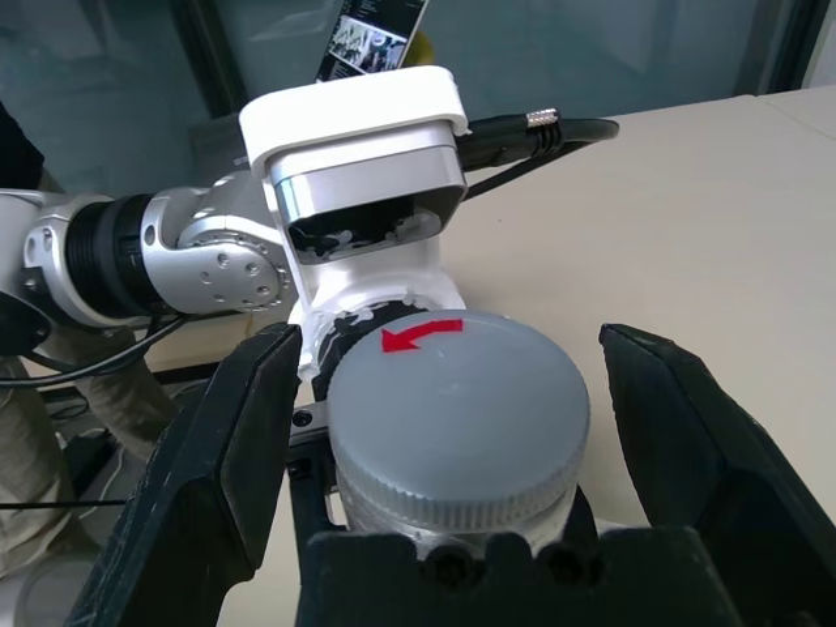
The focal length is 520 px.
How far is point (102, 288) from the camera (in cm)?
21.5
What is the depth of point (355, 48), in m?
0.64
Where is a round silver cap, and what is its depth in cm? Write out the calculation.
Pixel: (460, 408)
Edges: (331, 429), (588, 413)
Apparent size = √((588 - 331)² + (429 - 413)²) = 257 px
Physical size ≈ 4.7 cm
Distance from the camera = focal length · physical size / apparent size = 520 · 4.7 / 257 = 9.5 cm
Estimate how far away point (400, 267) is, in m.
0.17
